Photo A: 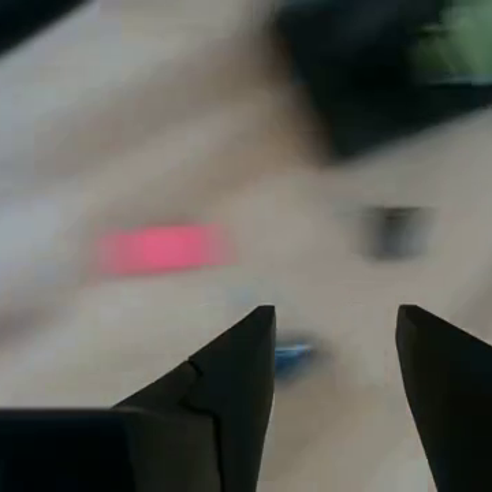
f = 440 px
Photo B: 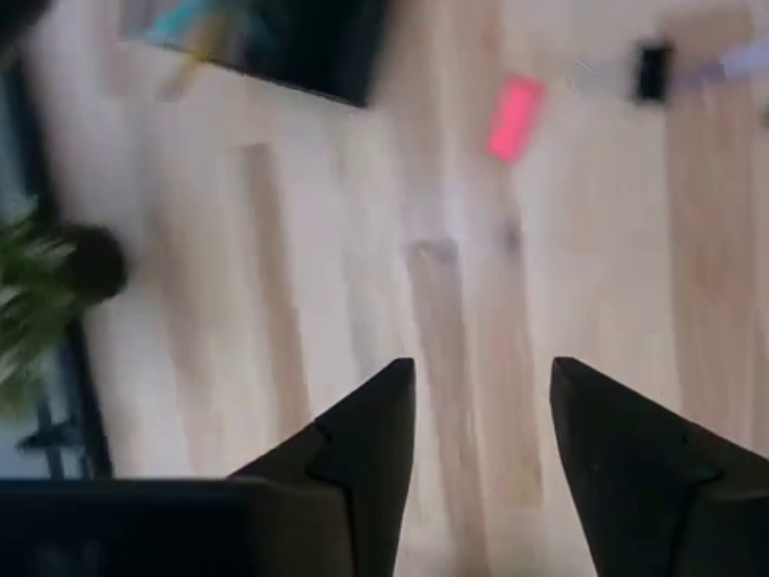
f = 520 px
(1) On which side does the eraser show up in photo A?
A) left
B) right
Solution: A
